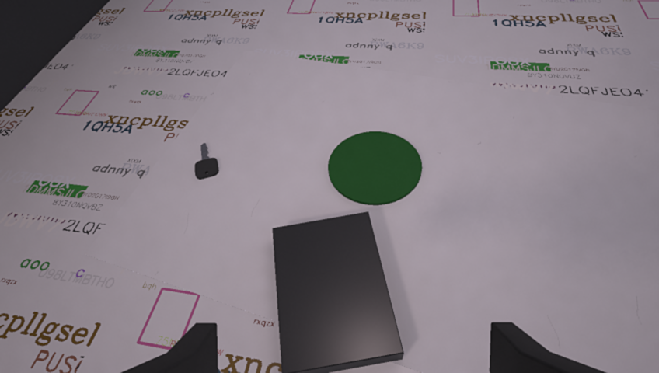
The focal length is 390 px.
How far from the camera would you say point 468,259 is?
351mm

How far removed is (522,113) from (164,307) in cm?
43.3

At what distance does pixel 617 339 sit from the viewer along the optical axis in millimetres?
301

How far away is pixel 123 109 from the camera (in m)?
0.523

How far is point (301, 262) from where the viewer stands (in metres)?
0.342

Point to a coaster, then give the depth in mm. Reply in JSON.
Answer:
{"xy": [374, 168], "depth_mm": 419}

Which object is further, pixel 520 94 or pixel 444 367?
pixel 520 94

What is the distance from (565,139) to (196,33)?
1.796ft

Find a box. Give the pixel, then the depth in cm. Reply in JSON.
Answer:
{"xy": [332, 297], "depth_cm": 32.0}

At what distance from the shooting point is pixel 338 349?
0.968 ft

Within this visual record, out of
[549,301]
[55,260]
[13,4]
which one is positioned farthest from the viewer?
[13,4]

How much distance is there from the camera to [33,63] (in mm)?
584

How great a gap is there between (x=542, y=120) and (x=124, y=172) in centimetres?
48.5

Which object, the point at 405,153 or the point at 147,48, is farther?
the point at 147,48

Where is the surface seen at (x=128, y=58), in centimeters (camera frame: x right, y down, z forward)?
(-30.8, -19.6, 59.7)

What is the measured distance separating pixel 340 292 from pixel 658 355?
0.796 ft

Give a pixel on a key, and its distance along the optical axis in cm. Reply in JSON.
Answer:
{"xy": [206, 165], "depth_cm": 44.4}

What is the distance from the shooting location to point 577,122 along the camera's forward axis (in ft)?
1.439

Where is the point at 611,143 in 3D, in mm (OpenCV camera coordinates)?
(302, -46, 416)

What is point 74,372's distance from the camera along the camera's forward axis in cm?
32.2
